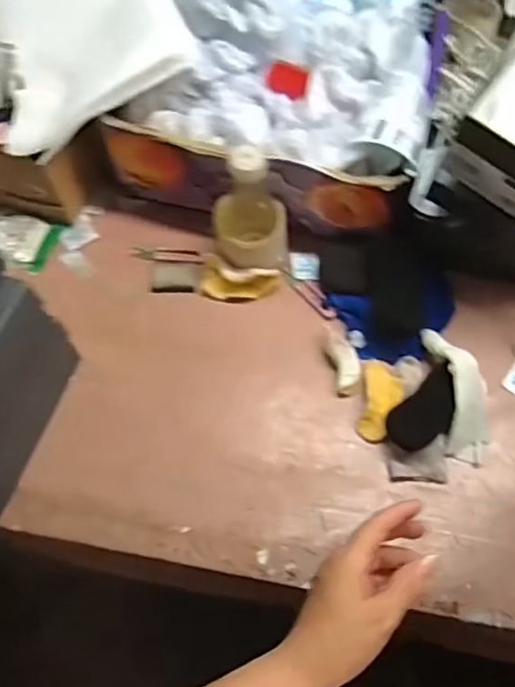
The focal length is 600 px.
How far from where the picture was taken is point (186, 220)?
0.919 meters

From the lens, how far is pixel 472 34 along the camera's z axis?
2.806 ft

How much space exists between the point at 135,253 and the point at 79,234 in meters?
0.083

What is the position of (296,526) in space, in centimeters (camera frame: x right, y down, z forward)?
(4.6, 21.2, 67.3)

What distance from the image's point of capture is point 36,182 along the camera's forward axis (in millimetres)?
842

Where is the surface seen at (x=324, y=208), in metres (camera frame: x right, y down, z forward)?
(0.090, -0.167, 0.789)

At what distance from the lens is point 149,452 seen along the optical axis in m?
0.740

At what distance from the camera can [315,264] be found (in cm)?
82.6

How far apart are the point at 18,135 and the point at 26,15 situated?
0.841 feet

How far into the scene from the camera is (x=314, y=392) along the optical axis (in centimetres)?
75.6

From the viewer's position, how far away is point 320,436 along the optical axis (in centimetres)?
72.6

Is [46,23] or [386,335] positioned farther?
[46,23]

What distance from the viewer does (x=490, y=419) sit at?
732 millimetres

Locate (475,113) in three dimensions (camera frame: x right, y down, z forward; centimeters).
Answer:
(23.0, -23.7, 64.1)

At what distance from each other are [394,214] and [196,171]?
10.04 inches

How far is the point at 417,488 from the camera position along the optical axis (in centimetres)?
67.9

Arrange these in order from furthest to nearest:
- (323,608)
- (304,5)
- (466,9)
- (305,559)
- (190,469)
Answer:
(466,9), (304,5), (190,469), (305,559), (323,608)

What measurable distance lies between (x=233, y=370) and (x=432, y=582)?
14.10 inches

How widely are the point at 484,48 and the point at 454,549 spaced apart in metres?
0.671

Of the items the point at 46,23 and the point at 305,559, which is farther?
the point at 46,23

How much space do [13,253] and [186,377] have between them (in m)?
0.293

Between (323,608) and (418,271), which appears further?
(418,271)

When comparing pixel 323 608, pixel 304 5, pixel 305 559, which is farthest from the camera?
pixel 304 5
